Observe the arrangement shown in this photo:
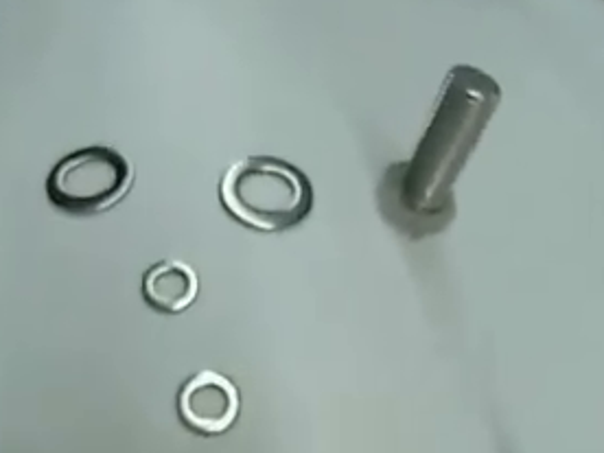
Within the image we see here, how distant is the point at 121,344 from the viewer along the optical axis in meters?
0.133

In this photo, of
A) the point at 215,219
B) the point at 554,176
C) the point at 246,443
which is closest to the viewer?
the point at 246,443

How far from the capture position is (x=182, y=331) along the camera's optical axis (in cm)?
14.0

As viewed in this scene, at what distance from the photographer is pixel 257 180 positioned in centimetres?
18.3

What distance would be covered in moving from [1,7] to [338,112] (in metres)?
0.252

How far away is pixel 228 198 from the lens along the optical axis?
17.4 cm

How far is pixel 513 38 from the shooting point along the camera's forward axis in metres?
0.338

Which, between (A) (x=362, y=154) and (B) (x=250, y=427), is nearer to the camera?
(B) (x=250, y=427)

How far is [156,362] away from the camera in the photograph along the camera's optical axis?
132 mm

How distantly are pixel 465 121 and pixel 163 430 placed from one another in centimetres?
13.4

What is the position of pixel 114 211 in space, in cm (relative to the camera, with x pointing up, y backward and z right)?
(0.7, -16.3, -6.8)

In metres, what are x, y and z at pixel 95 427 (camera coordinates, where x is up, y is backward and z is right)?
(-0.058, -0.116, -0.059)

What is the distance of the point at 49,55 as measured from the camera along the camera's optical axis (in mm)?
222

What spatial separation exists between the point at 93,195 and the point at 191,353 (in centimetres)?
7.5

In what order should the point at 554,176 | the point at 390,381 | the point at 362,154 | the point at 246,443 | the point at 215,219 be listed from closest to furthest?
the point at 246,443 < the point at 390,381 < the point at 215,219 < the point at 362,154 < the point at 554,176

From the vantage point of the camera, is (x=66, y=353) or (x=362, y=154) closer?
(x=66, y=353)

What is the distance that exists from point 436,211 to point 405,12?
0.674ft

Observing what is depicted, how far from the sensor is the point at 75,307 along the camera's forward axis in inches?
5.40

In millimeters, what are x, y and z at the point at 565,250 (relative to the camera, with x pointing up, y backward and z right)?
(-4, -199, 128)

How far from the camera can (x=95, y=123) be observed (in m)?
0.191

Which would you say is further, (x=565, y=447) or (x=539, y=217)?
(x=539, y=217)

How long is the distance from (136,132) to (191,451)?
0.134m

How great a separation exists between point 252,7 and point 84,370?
24.3 centimetres
